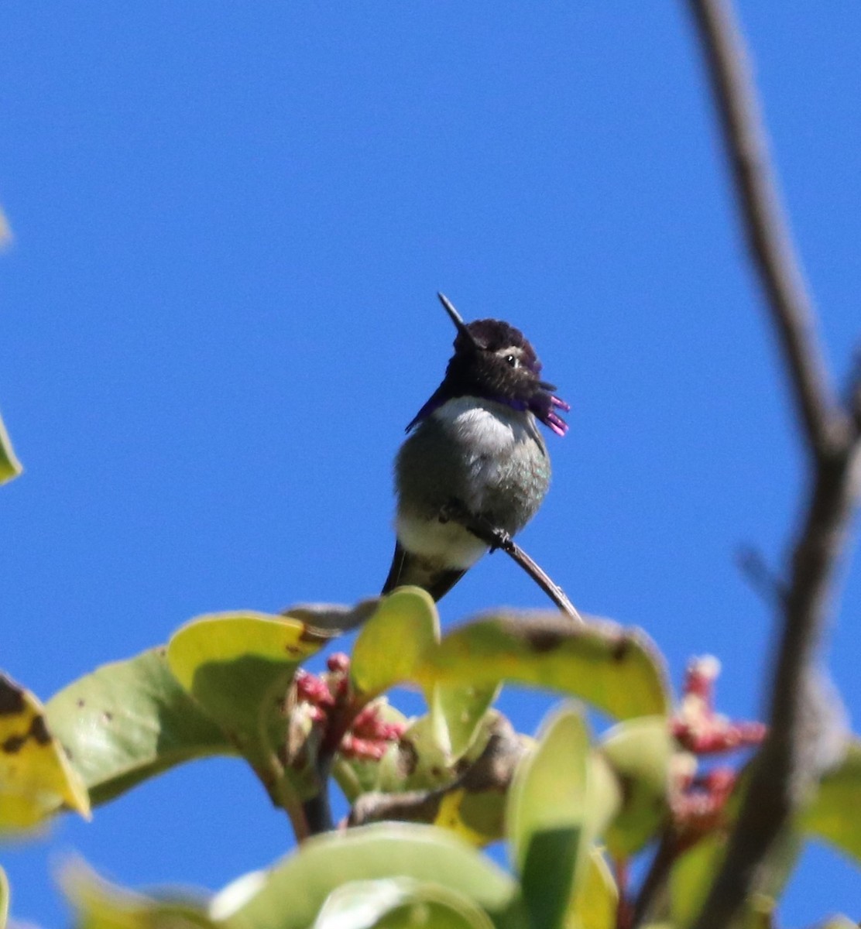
the flower cluster at 699,743 camera depth: 512 mm.
camera-to-green leaf at 553,660 distance: 528 mm.
greater camera distance (the spot at 751,166, the spot at 637,649): The spot at 637,649.
the spot at 692,749 camera depth: 513 mm.
real distance the flower cluster at 699,743 to the green leaf at 553,660: 38 mm.
depth to the leaf with holes at 131,725: 571 mm.
the spot at 220,649 distance from viewpoint: 556 mm.
dist the leaf with holes at 131,725 to the spot at 692,749: 140 mm.
